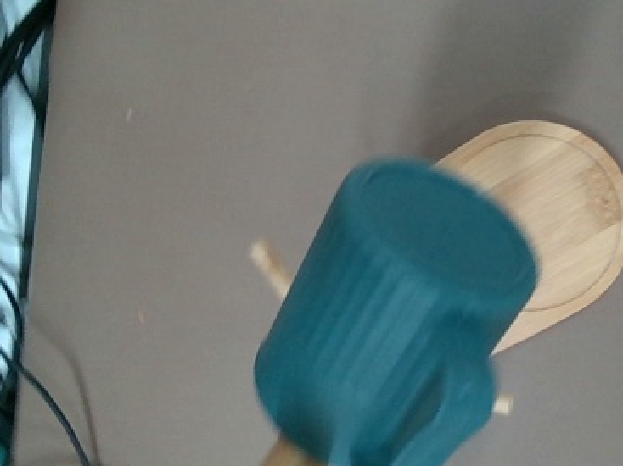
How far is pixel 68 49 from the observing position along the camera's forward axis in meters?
0.512

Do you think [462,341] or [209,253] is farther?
[209,253]

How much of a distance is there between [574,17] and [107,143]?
34.4cm

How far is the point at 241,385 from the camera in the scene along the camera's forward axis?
1.715 ft

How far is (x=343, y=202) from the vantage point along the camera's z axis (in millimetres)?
219

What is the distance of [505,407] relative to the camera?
1.492ft

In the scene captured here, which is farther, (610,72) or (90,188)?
(90,188)

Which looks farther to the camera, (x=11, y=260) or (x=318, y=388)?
(x=11, y=260)

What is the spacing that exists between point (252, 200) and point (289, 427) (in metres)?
0.265

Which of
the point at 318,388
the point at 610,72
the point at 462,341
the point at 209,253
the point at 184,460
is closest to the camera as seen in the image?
the point at 462,341

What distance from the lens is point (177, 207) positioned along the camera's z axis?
511 millimetres

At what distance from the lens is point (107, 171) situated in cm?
52.1

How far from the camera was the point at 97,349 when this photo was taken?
0.553 metres

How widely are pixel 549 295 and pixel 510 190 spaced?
0.078 m

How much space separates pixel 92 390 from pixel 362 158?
0.982 ft

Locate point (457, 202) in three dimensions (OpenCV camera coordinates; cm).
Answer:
(5.3, -1.1, 23.6)

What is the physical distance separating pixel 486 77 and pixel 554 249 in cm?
12.4

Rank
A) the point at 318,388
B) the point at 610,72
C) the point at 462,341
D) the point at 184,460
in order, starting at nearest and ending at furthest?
the point at 462,341, the point at 318,388, the point at 610,72, the point at 184,460

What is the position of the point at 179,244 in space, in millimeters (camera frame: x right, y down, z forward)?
(-99, 10, 516)

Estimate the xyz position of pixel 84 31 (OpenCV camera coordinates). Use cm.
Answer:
(-16.2, -14.5, 50.6)

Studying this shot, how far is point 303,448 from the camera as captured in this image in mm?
249

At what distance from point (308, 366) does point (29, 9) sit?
0.403 metres

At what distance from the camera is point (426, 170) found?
0.245 metres
